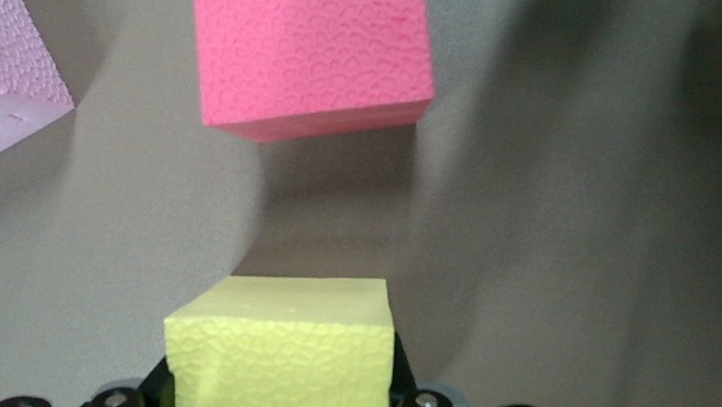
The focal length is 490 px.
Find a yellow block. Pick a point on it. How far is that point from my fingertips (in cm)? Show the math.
Where the fingertips would meet: pixel (289, 370), depth ≈ 16.4 cm
Yellow block: pixel (281, 361), depth ≈ 12.1 cm
Forward = object depth - fingertip depth = 12.1 - 16.4 = -4.3 cm
Right of the fingertips ≈ 0.1 cm
Down from the fingertips ≈ -1.8 cm
Total distance = sqrt(forward^2 + right^2 + down^2) = sqrt((-4.3)^2 + 0.1^2 + (-1.8)^2) = 4.7 cm
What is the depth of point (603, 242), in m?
0.171
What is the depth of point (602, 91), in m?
0.170
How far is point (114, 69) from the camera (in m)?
0.196
